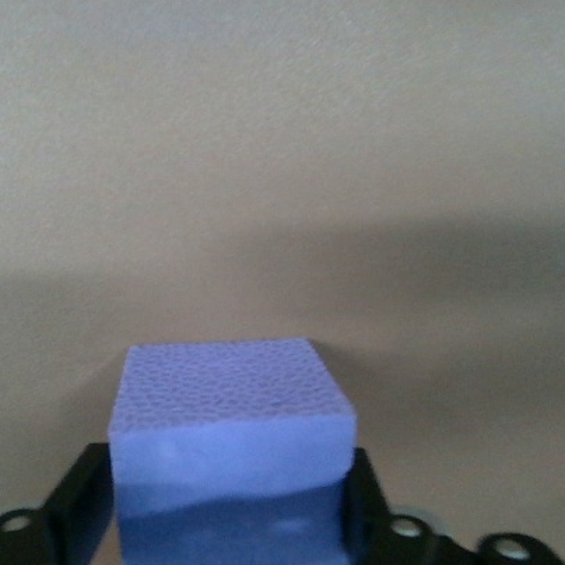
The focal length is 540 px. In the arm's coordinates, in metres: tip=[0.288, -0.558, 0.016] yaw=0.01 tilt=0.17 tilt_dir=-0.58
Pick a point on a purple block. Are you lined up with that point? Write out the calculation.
Purple block: pixel (231, 478)
Spot straight below the gripper: (226, 486)
Offset right in the image ≈ -0.001 m
Offset up in the image ≈ 0.022 m
Image right, in the arm's axes = (cos(yaw), sin(yaw)) = (cos(0.01), sin(0.01)) = (1.000, 0.010)
Image up, in the arm's axes = (-sin(yaw), cos(yaw)) = (-0.010, 1.000)
Move = offset right * image right + offset up * image up = -0.001 * (1.000, 0.010) + 0.022 * (-0.010, 1.000) = (-0.001, 0.022) m
Goal = tip + move = (0.288, -0.558) + (-0.001, 0.022) = (0.287, -0.536) m
Length of the move = sqrt((-0.001)^2 + 0.022^2) = 0.022 m
Lined up (within 0.02 m)? 0.022 >= 0.02, so no
